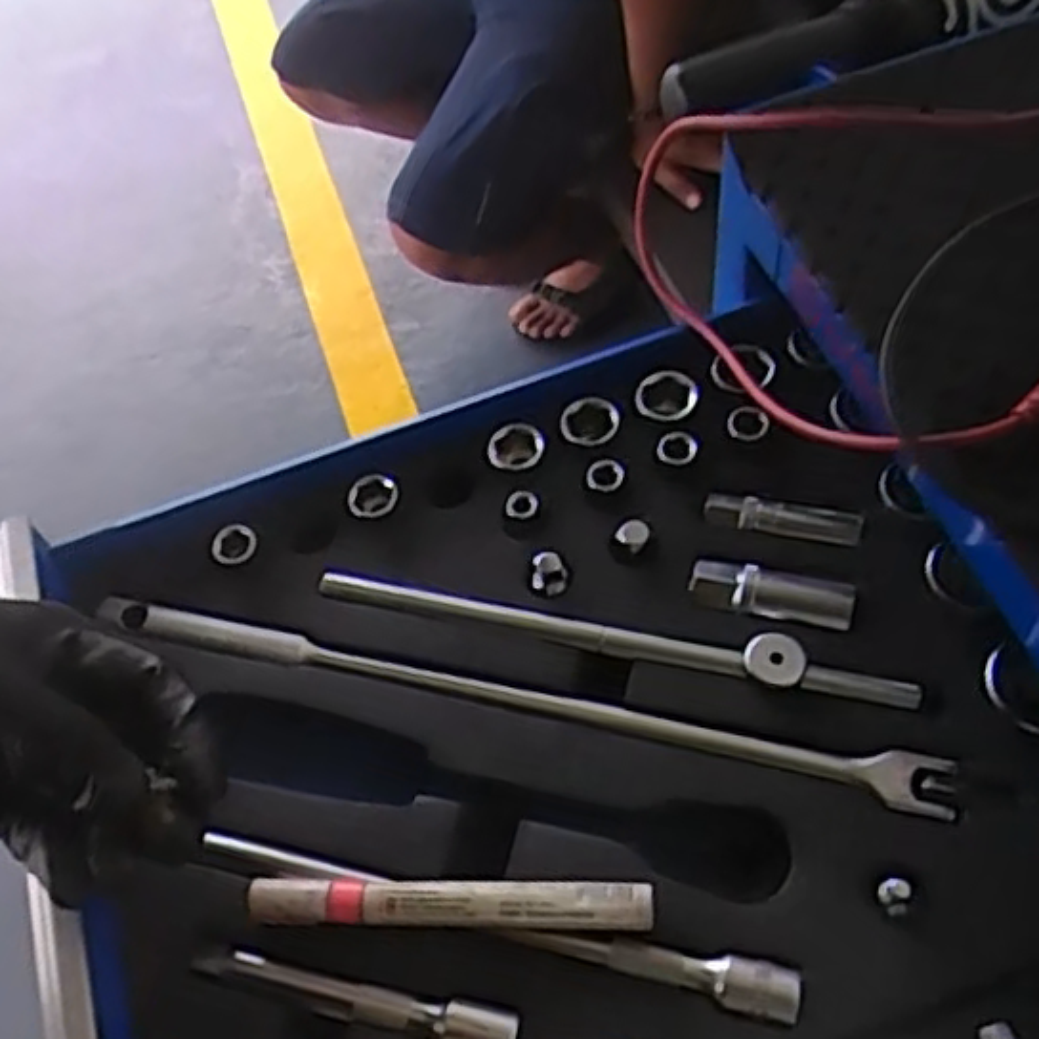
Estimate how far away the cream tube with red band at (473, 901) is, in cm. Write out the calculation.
Opposite edges: (245, 901), (654, 906)
True span ≈ 14.6 cm
Apparent span = √((654 − 245)² + (906 − 901)²) = 409 px
Focal length ≈ 1110 px
Distance = focal length × true span ÷ apparent span = 1110 × 14.6 ÷ 409 = 39.6 cm
